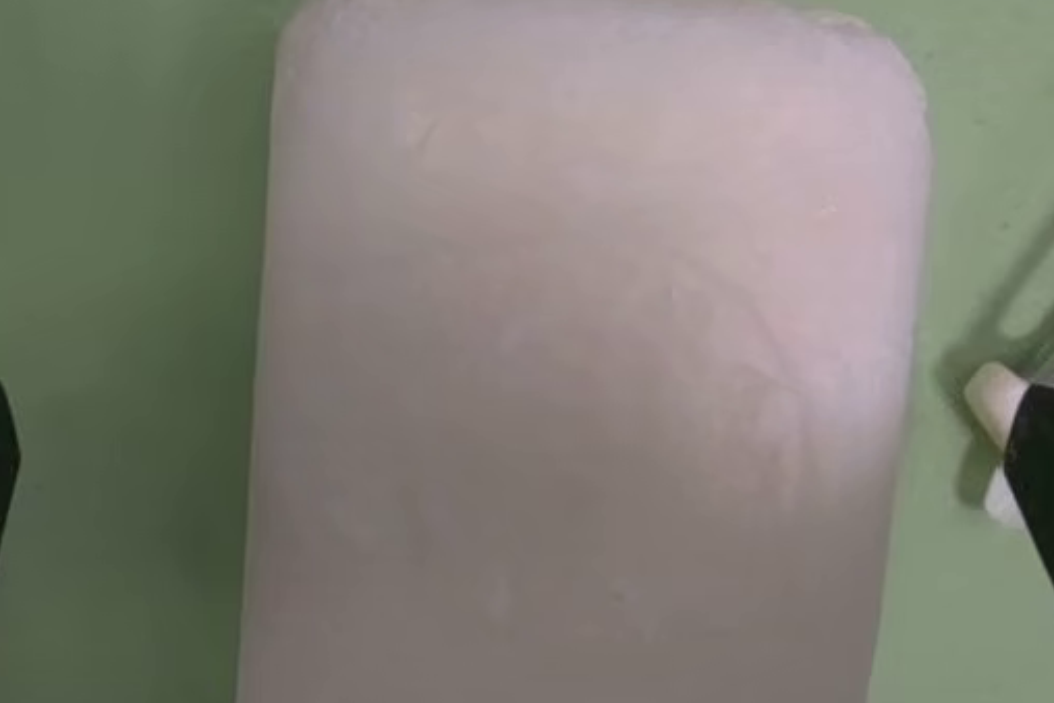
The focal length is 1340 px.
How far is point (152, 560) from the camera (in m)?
0.15
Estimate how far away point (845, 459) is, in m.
0.12
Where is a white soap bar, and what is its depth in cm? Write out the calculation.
Position in the image: (604, 166)
Edge pixels: (255, 417), (894, 473)
Span in the image = √((894 - 255)² + (473 - 417)²) = 641 px
True span ≈ 6.0 cm
Distance from the camera = focal length · true span / span in the image = 1340 · 6.0 / 641 = 12.5 cm
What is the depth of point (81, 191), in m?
0.15
